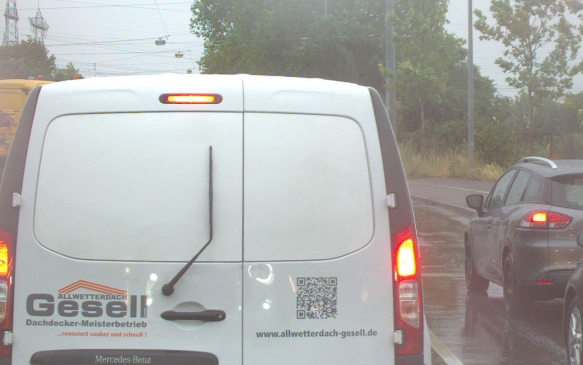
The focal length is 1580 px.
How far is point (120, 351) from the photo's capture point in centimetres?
577

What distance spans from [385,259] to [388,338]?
11.4 inches

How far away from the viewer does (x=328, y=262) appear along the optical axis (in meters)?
5.78

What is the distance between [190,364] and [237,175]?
703mm

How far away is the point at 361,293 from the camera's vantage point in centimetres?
582

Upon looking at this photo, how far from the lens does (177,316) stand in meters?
5.77

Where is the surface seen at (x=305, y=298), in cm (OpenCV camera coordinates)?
(5, 42, 579)

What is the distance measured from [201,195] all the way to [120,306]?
50cm

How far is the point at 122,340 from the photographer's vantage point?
5769 mm

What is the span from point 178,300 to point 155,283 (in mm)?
107

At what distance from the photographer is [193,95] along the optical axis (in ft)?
19.3

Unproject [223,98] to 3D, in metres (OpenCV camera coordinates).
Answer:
(-0.25, -0.31, 5.86)

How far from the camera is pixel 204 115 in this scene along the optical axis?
6.27 meters

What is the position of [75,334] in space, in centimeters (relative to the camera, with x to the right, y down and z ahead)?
(-79, 55, 577)

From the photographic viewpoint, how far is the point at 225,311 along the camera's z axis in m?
5.79

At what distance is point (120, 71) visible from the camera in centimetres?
574

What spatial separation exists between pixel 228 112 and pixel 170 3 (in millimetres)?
459

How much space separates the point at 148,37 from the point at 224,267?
0.89 metres
